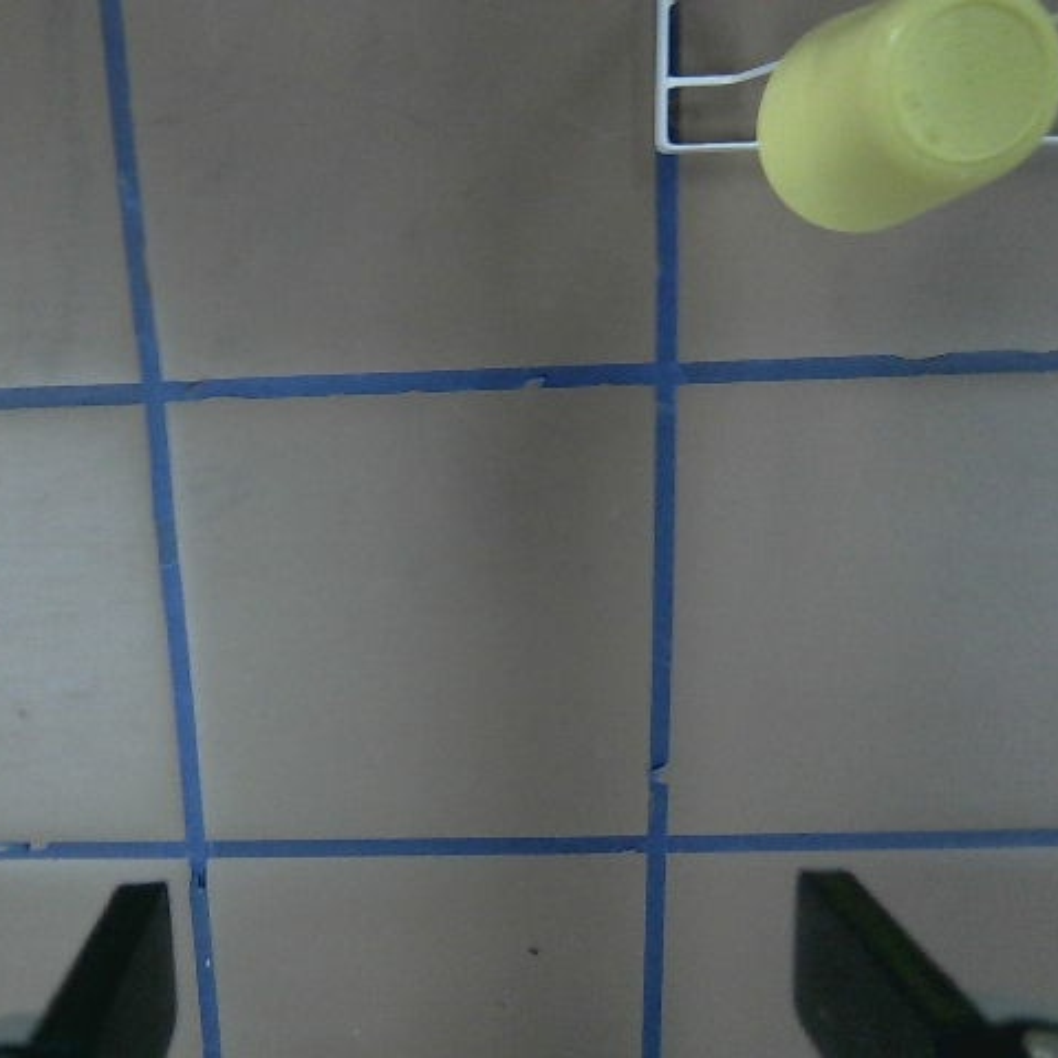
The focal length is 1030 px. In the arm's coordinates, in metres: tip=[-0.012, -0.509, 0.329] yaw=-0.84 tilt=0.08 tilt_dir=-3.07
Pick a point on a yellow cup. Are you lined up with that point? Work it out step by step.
Yellow cup: at (904, 104)
Where the gripper would land: (459, 530)
Error right in the image ≈ 0.128 m
Error up in the image ≈ 0.151 m
Image right, in the arm's axes = (cos(yaw), sin(yaw)) = (cos(-0.84), sin(-0.84)) = (0.667, -0.745)
Image up, in the arm's axes = (-sin(yaw), cos(yaw)) = (0.745, 0.667)
Move = error right × image right + error up × image up = 0.128 × (0.667, -0.745) + 0.151 × (0.745, 0.667) = (0.198, 0.005) m
Goal = tip + move = (-0.012, -0.509) + (0.198, 0.005) = (0.186, -0.504) m
Distance to move = √(0.198² + 0.005²) = 0.198 m
Lined up (within 0.02 m)? 0.198 ≥ 0.02, so no
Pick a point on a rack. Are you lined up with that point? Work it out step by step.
Rack: at (673, 82)
Where the gripper would land: (459, 530)
Error right in the image ≈ 0.091 m
Error up in the image ≈ 0.195 m
Image right, in the arm's axes = (cos(yaw), sin(yaw)) = (cos(-0.84), sin(-0.84)) = (0.667, -0.745)
Image up, in the arm's axes = (-sin(yaw), cos(yaw)) = (0.745, 0.667)
Move = error right × image right + error up × image up = 0.091 × (0.667, -0.745) + 0.195 × (0.745, 0.667) = (0.206, 0.062) m
Goal = tip + move = (-0.012, -0.509) + (0.206, 0.062) = (0.194, -0.447) m
Distance to move = √(0.206² + 0.062²) = 0.215 m
Lined up (within 0.02 m)? 0.215 ≥ 0.02, so no
